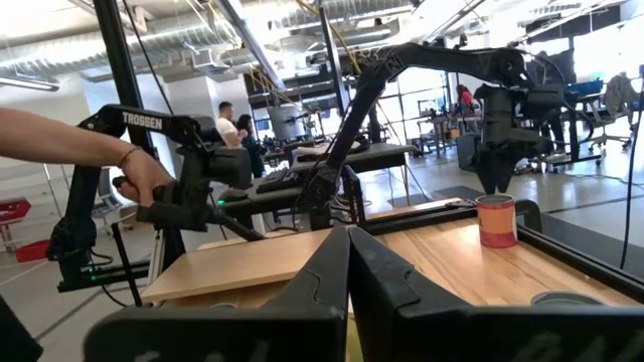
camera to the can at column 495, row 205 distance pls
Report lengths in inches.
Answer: It's roughly 23.1 inches from the lens.
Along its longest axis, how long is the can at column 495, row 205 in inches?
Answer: Looks like 3.8 inches.
